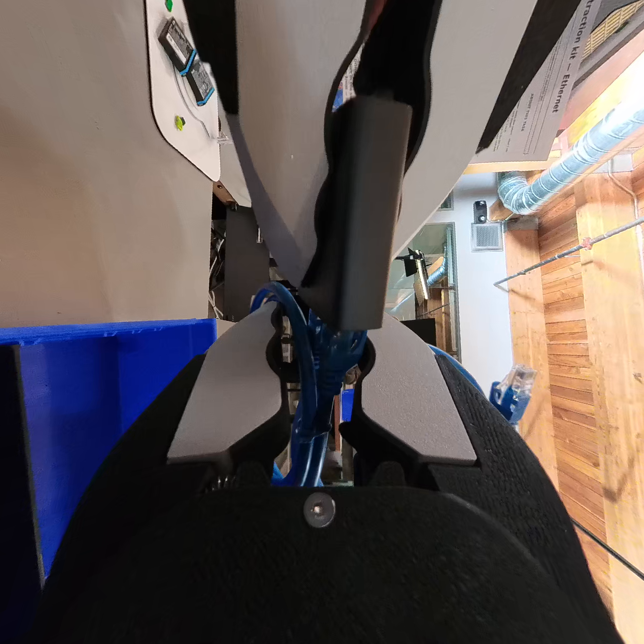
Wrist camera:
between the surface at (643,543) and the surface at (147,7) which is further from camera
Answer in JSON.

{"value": "surface at (643,543)"}

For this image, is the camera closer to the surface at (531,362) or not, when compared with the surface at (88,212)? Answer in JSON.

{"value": false}

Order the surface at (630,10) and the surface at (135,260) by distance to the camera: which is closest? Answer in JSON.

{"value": "surface at (135,260)"}

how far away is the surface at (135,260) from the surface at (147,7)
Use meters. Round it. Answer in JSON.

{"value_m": 0.31}

